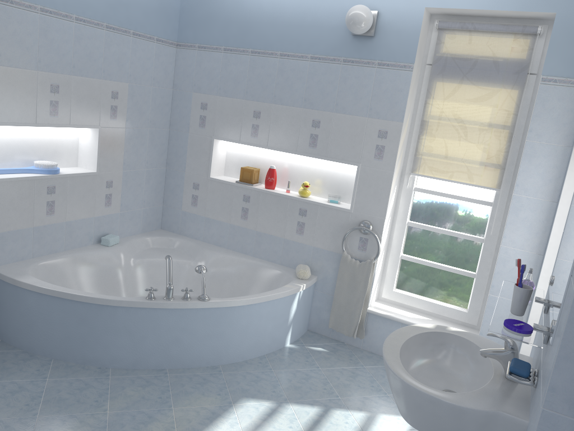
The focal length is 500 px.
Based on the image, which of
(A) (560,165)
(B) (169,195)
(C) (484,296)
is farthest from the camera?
(B) (169,195)

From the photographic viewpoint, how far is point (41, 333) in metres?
2.99

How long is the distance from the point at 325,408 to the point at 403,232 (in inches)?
54.6

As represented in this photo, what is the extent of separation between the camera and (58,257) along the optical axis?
11.2 feet

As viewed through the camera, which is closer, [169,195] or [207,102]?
[207,102]

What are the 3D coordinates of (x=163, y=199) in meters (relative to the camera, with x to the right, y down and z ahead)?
(-1.09, -0.14, 4.38)

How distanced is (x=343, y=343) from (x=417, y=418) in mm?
2075

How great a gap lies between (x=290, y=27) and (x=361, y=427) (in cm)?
271

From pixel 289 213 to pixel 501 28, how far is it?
74.5 inches

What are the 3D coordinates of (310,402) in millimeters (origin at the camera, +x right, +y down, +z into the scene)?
(137, 1101, 2936)

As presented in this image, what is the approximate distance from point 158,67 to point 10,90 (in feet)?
4.19

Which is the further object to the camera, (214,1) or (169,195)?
(169,195)

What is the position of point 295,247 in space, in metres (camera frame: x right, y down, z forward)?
(0.06, 0.24, 3.84)

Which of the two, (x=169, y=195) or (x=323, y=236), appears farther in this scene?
(x=169, y=195)

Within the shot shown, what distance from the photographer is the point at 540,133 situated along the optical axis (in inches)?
117

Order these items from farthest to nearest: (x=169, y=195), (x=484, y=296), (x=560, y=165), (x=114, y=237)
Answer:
(x=169, y=195), (x=114, y=237), (x=484, y=296), (x=560, y=165)

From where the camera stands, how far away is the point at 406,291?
3.69 meters

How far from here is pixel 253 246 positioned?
401cm

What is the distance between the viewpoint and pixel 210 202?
13.6ft

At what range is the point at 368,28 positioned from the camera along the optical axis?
10.6ft

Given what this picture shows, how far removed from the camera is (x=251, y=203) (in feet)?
13.0

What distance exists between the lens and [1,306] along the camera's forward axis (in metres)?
3.08

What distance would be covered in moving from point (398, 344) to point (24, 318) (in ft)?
7.52
